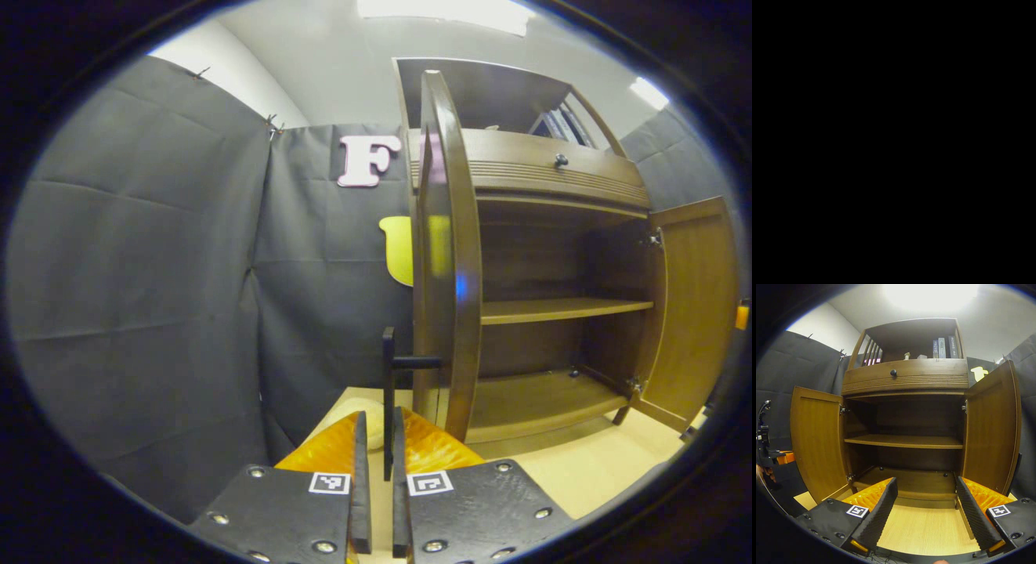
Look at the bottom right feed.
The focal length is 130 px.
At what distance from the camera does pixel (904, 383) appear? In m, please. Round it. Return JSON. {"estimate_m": 0.45}
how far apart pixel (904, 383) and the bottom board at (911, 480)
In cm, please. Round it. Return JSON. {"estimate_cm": 55}
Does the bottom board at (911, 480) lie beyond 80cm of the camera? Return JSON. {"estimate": false}
